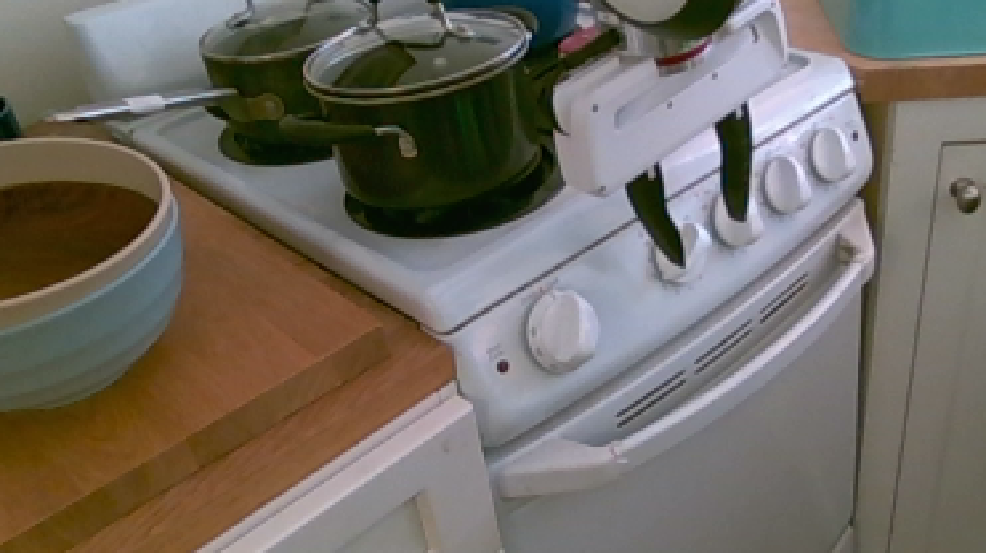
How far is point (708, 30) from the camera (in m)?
0.547
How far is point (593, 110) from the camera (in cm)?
66.9
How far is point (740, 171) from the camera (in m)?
0.801
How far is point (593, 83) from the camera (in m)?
0.667
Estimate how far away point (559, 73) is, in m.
0.661
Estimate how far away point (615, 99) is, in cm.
67.8
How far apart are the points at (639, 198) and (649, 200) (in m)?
0.008
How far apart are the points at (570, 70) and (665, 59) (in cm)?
6.9
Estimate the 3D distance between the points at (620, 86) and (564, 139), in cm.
5.0
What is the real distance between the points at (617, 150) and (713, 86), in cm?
9.2
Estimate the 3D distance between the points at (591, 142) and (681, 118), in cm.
8.0
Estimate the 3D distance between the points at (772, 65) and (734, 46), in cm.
4.2
